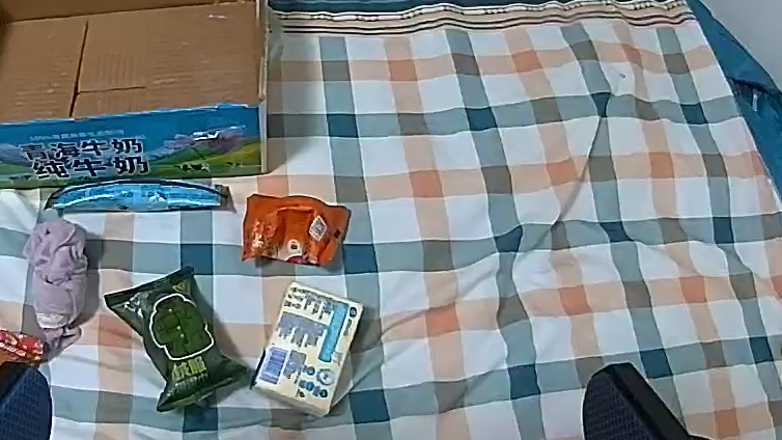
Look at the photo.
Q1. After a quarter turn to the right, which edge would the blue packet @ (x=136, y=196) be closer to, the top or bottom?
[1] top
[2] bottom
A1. 1

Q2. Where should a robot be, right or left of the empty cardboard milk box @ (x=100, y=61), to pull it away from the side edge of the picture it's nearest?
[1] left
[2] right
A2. 2

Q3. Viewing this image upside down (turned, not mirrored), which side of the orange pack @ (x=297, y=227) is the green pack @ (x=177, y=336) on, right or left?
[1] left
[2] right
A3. 2

